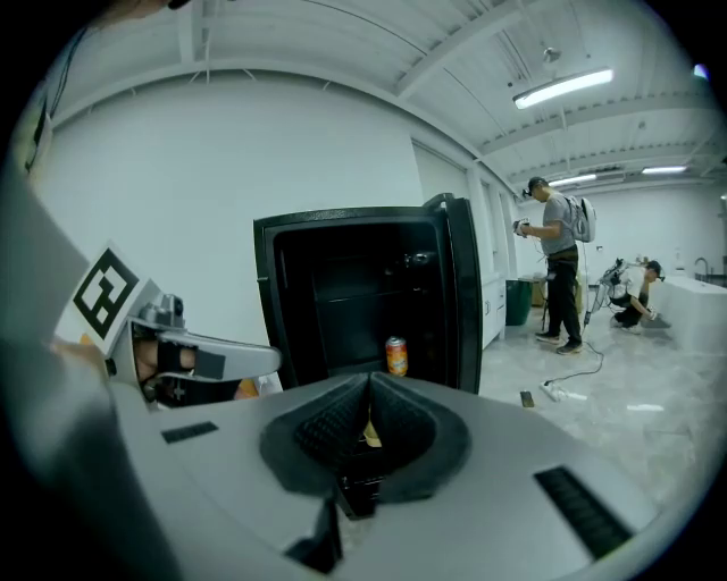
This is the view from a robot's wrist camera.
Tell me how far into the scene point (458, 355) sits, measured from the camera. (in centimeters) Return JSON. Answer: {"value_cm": 31}
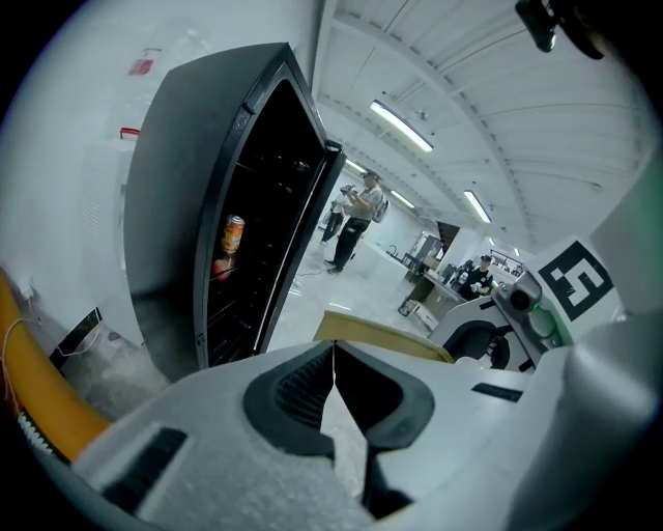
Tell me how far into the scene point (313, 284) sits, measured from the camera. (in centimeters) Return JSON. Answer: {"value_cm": 199}
